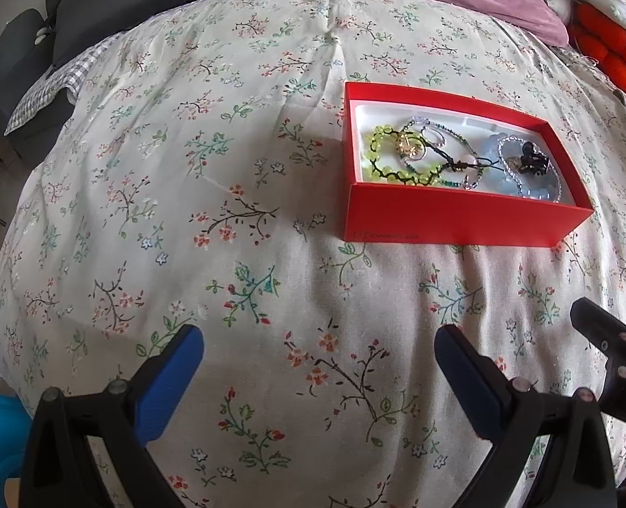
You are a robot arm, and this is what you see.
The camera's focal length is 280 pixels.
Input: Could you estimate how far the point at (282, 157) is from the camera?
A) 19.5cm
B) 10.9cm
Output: A)
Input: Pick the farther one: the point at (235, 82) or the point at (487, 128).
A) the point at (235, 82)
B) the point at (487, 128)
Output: A)
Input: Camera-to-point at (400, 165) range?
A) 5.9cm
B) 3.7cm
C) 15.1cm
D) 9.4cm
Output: C)
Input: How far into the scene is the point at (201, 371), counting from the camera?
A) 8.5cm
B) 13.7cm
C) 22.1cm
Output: B)
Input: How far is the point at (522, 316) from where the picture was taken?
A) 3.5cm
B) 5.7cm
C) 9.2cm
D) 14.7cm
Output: D)
